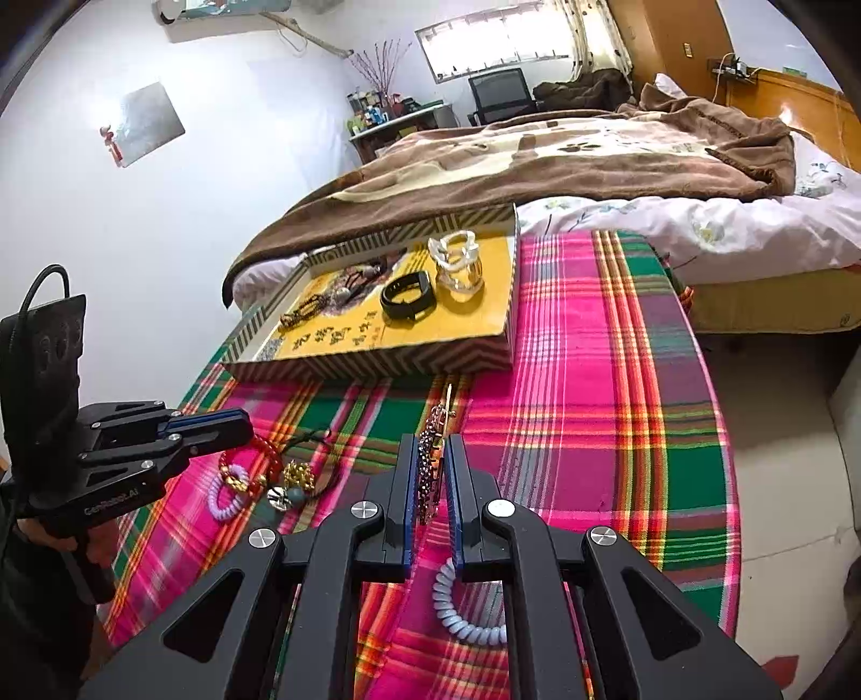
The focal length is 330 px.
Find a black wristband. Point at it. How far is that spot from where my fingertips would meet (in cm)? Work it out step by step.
Where the fingertips would meet: pixel (430, 453), depth ≈ 12.9 cm
Black wristband: pixel (402, 307), depth ≈ 29.8 cm
Forward = object depth - fingertip depth = 29.8 - 12.9 = 16.9 cm
Right of the fingertips ≈ -2.4 cm
Down from the fingertips ≈ -8.6 cm
Total distance = √(forward² + right² + down²) = √(16.9² + (-2.4)² + (-8.6)²) = 19.1 cm
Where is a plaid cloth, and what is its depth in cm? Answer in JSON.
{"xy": [605, 424], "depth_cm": 17.1}
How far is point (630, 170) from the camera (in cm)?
56.4
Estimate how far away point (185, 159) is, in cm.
104.3
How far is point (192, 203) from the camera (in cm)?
114.7
